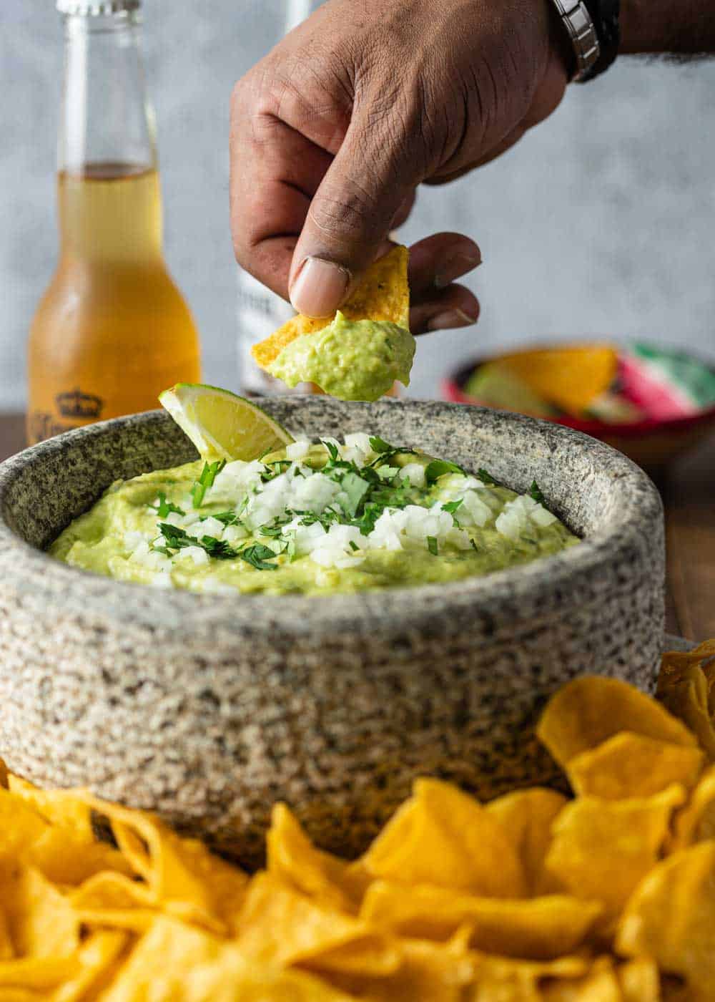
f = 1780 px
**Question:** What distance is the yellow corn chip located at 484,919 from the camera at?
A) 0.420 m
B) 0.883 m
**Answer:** A

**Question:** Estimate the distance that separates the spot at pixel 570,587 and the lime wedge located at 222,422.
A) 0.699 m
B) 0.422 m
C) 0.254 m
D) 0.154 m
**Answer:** D

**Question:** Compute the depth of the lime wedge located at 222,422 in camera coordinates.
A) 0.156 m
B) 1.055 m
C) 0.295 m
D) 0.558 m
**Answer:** D

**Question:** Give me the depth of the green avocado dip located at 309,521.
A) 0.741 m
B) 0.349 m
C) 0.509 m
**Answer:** C

